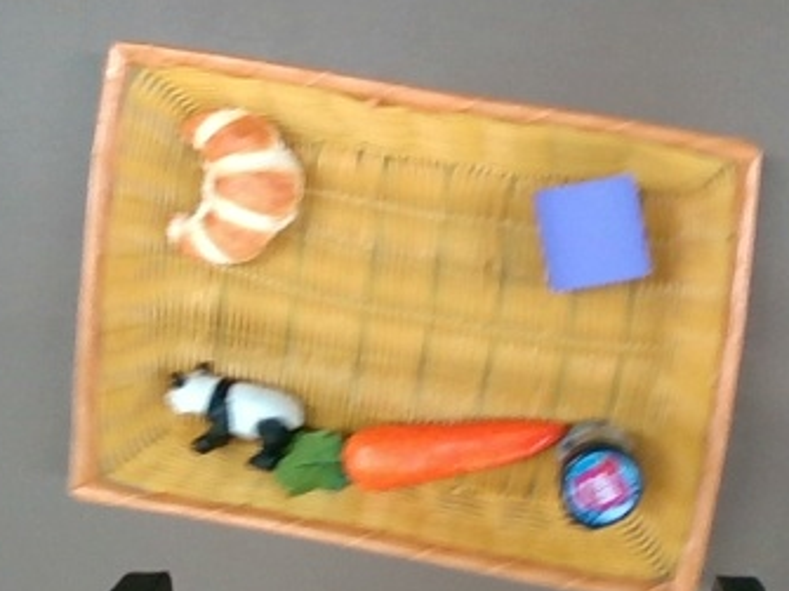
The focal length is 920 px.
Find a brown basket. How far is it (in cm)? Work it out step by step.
Location: (401, 304)
Edge pixels: (83, 273), (736, 378)
Apparent size = sqrt((736 - 83)^2 + (378 - 273)^2) = 661 px
Actual size ≈ 40.1 cm
Distance from the camera = focal length * actual size / apparent size = 920 * 40.1 / 661 = 55.8 cm
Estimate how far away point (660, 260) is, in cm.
59.2
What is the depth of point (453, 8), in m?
0.597
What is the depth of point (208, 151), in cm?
56.6
